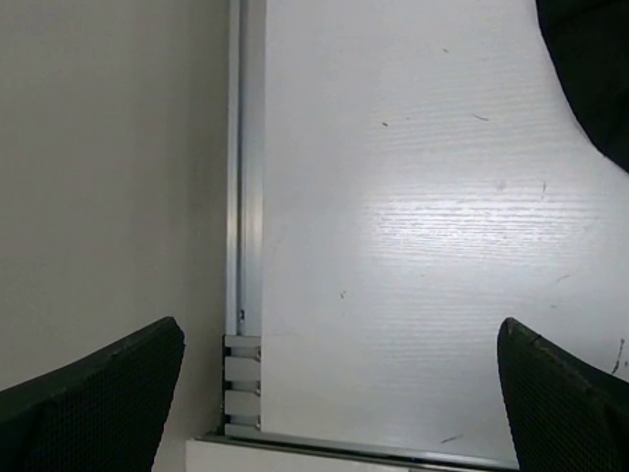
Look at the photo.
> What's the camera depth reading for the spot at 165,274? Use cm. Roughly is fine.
45
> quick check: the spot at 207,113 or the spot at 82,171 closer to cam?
spot at 82,171
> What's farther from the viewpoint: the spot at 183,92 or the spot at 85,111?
spot at 183,92
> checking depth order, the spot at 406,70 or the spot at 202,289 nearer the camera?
spot at 406,70
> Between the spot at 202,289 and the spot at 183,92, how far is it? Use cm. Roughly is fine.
17
